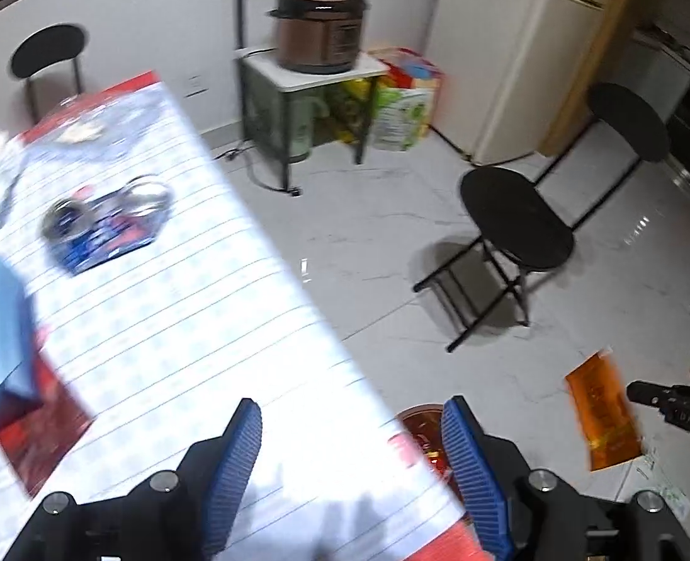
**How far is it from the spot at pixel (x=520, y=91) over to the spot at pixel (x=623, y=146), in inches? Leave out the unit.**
60.3

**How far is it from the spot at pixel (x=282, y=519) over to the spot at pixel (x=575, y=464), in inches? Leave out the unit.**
42.8

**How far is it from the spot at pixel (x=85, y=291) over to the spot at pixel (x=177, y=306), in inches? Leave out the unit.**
3.5

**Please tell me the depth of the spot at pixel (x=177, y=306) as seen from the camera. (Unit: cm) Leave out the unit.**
26.7

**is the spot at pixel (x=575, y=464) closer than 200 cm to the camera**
yes

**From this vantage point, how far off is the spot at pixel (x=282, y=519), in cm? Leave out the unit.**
19.5

